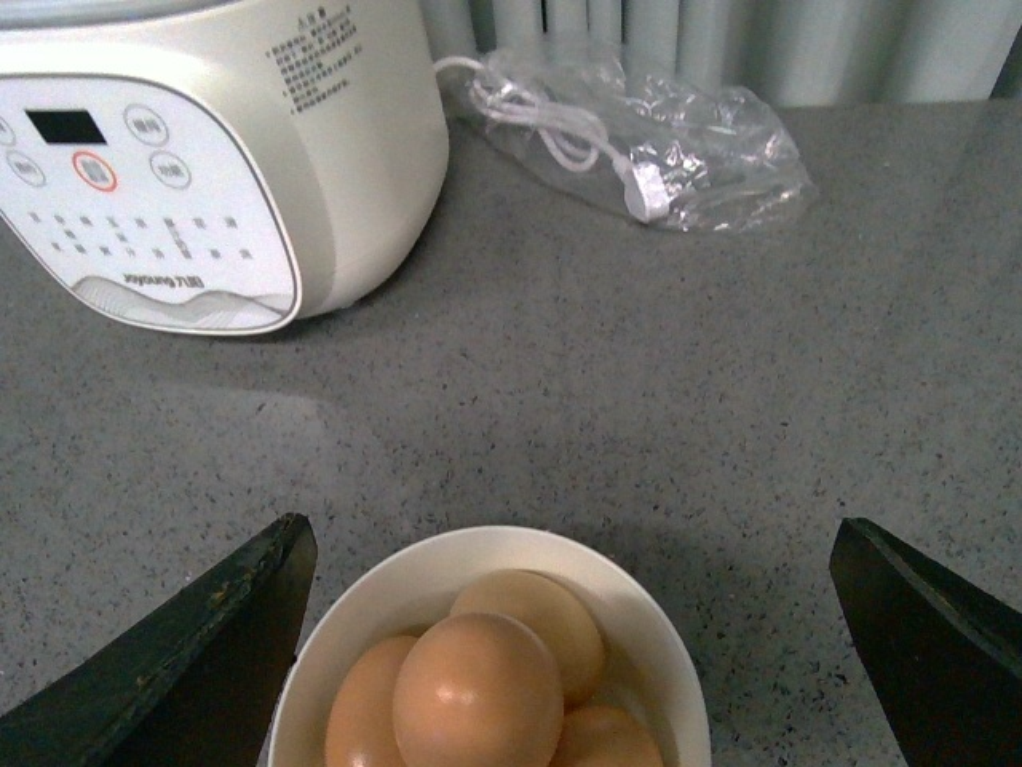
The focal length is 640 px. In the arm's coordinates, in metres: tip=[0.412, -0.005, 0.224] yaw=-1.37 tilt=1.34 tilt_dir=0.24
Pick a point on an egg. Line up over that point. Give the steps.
Egg: at (476, 694)
Going straight down, the gripper lands at: (592, 749)
Error right in the image ≈ -0.025 m
Error up in the image ≈ 0.000 m
Image right, in the arm's axes = (cos(yaw), sin(yaw)) = (cos(-1.37), sin(-1.37)) = (0.199, -0.980)
Image up, in the arm's axes = (-sin(yaw), cos(yaw)) = (0.980, 0.199)
Move = error right × image right + error up × image up = -0.025 × (0.199, -0.980) + 0.000 × (0.980, 0.199) = (-0.005, 0.025) m
Target = tip + move = (0.412, -0.005) + (-0.005, 0.025) = (0.407, 0.020) m
Length of the move = √((-0.005)² + 0.025²) = 0.025 m
Already lined up (within 0.02 m)? 0.025 ≥ 0.02, so no
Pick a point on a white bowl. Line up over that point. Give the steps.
White bowl: at (409, 590)
Going straight down, the gripper lands at: (592, 749)
Error right in the image ≈ -0.055 m
Error up in the image ≈ 0.049 m
Image right, in the arm's axes = (cos(yaw), sin(yaw)) = (cos(-1.37), sin(-1.37)) = (0.199, -0.980)
Image up, in the arm's axes = (-sin(yaw), cos(yaw)) = (0.980, 0.199)
Move = error right × image right + error up × image up = -0.055 × (0.199, -0.980) + 0.049 × (0.980, 0.199) = (0.037, 0.064) m
Target = tip + move = (0.412, -0.005) + (0.037, 0.064) = (0.449, 0.059) m
Length of the move = √(0.037² + 0.064²) = 0.074 m
Already lined up (within 0.02 m)? 0.074 ≥ 0.02, so no
